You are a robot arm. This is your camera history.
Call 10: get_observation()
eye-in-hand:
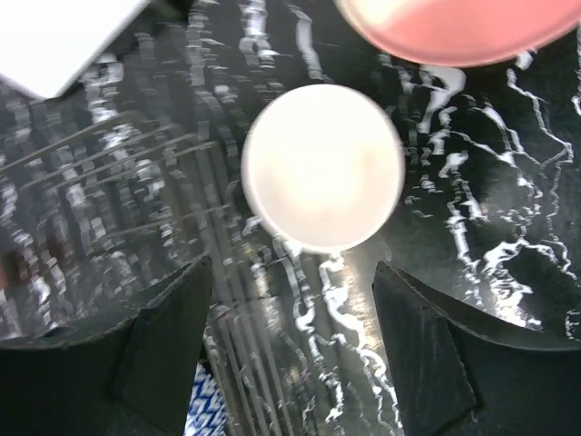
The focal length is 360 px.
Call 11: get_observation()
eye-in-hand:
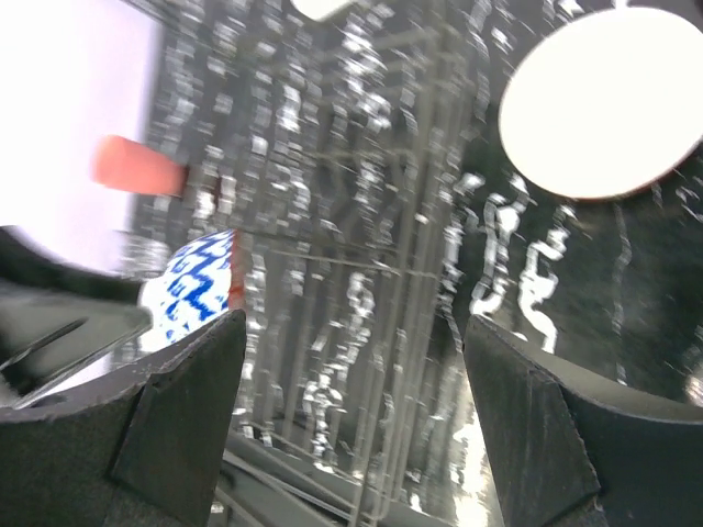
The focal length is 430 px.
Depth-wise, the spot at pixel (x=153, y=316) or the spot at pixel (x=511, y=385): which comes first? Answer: The spot at pixel (x=511, y=385)
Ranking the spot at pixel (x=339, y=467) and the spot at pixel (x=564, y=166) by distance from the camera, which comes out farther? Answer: The spot at pixel (x=339, y=467)
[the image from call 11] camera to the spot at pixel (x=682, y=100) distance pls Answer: ~23.7 cm
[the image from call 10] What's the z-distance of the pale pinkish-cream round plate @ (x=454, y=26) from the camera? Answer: ~24.5 cm
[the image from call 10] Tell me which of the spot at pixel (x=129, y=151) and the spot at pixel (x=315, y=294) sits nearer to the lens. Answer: The spot at pixel (x=315, y=294)
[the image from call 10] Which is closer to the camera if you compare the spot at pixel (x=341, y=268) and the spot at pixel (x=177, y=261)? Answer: The spot at pixel (x=341, y=268)
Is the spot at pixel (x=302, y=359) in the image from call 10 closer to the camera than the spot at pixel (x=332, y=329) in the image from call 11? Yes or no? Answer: Yes
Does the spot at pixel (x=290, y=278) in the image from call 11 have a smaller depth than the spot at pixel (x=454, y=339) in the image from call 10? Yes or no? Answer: No
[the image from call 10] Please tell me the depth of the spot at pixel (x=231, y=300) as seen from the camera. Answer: ~38.6 cm
